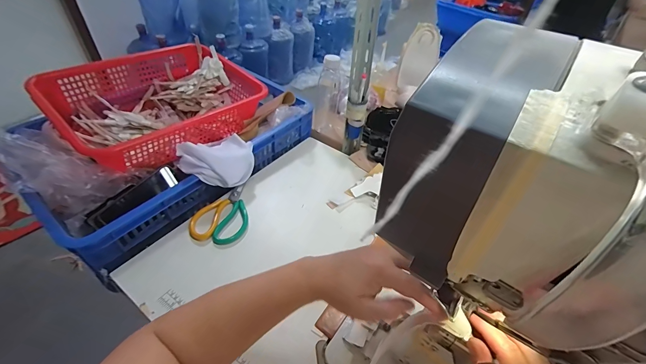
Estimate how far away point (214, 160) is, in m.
0.609
